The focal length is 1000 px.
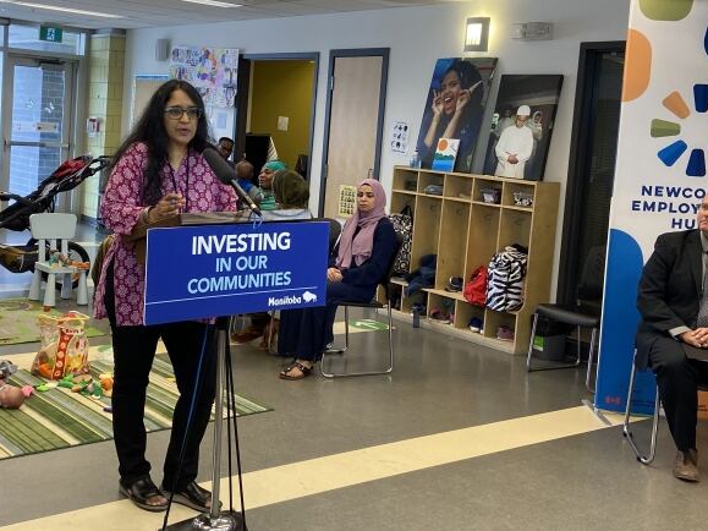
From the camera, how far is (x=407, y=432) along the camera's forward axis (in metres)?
4.95

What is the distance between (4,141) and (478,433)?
366 inches

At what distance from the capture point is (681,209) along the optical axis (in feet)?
17.2

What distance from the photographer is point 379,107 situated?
8.69 meters

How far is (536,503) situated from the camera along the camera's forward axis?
4.10m

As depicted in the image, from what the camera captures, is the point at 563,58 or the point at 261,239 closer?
the point at 261,239

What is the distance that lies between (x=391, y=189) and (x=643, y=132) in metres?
3.14

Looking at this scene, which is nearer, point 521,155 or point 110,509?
point 110,509

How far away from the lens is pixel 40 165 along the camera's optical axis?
508 inches

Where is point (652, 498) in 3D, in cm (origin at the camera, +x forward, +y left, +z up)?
(430, -127, -99)

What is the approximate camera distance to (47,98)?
12.8 metres

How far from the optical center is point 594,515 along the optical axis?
402cm

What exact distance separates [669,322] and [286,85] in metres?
7.65

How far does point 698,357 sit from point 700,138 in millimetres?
1282

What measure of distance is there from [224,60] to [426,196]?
3.96m

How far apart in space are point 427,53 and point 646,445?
4.23m

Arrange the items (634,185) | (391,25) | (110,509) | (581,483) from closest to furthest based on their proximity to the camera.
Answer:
(110,509) < (581,483) < (634,185) < (391,25)

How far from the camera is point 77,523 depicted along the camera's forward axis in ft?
11.4

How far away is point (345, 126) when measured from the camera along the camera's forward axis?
915 centimetres

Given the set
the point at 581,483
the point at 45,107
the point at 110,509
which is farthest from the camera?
the point at 45,107

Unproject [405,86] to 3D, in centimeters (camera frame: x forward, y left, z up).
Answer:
(846, -43, 152)

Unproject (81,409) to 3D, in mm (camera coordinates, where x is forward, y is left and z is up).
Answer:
(4838, 1339, -706)

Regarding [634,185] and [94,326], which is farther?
[94,326]
